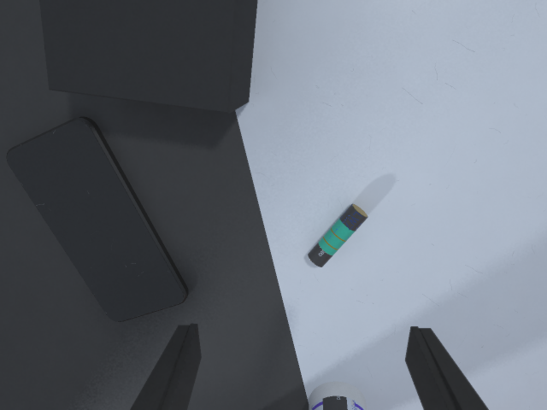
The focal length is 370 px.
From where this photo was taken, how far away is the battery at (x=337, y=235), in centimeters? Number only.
25.5

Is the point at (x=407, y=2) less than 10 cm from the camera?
No.

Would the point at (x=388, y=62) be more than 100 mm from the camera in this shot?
Yes.

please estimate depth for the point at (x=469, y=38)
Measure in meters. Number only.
0.216

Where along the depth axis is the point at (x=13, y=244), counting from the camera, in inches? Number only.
11.9

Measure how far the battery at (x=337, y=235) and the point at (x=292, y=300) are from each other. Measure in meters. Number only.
0.073

